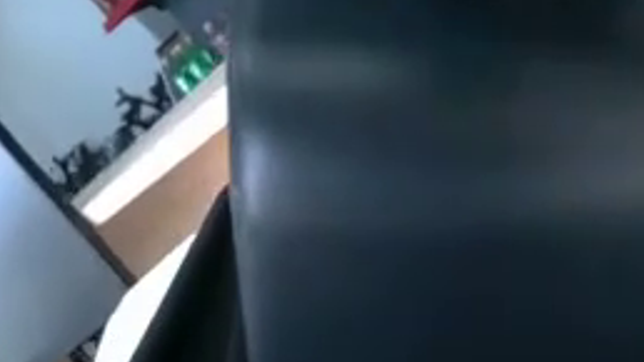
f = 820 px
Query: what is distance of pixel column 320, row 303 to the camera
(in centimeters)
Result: 6.0
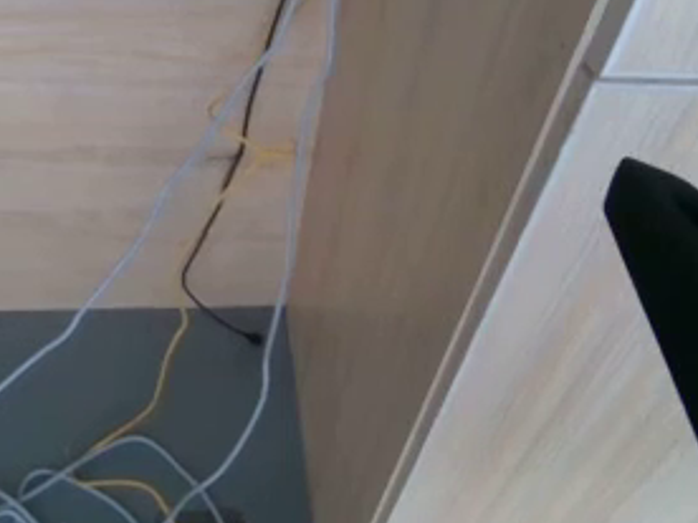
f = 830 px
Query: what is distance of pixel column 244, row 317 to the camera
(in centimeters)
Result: 127.3
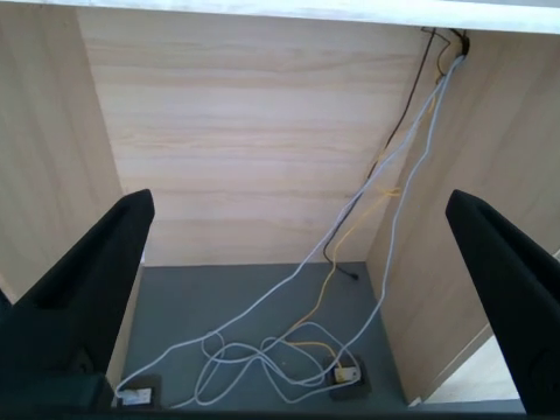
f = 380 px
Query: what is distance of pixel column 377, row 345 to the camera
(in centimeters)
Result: 114.1
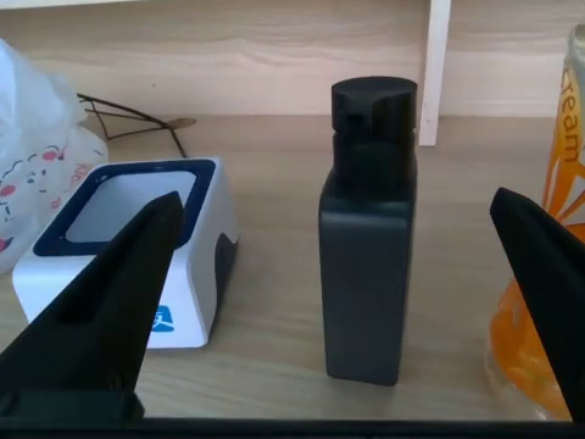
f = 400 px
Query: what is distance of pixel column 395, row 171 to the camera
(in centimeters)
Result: 14.5
